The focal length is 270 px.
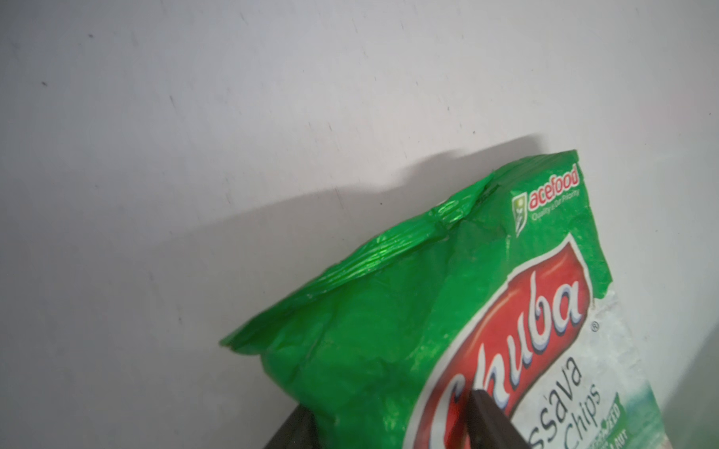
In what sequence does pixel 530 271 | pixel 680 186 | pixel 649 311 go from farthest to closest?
pixel 680 186, pixel 649 311, pixel 530 271

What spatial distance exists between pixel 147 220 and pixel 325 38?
3.97 inches

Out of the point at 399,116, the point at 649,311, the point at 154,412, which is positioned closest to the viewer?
the point at 154,412

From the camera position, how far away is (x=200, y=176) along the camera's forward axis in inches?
4.15

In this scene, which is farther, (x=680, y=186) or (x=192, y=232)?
(x=680, y=186)

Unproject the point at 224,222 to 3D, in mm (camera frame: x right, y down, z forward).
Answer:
(-49, 0, 105)

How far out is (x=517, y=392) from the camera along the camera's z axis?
0.325ft

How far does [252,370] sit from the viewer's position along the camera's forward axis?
0.324 ft

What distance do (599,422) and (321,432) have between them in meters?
0.146

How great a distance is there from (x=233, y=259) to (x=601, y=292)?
0.611 ft

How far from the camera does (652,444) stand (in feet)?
0.427

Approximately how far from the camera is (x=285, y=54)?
12.2cm

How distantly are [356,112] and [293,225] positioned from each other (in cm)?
5.7

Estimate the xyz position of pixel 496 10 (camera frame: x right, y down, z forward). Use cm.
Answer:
(8.4, -12.1, 16.5)

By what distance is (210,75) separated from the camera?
0.369ft

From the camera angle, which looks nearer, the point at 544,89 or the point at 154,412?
the point at 154,412

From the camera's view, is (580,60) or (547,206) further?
(580,60)

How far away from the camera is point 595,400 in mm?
118

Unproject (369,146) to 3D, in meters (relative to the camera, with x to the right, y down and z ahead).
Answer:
(0.006, -0.033, 0.125)

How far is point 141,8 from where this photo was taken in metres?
0.110

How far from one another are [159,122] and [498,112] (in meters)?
0.161

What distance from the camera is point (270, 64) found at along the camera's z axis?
0.392ft

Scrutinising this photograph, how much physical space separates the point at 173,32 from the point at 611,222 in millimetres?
258
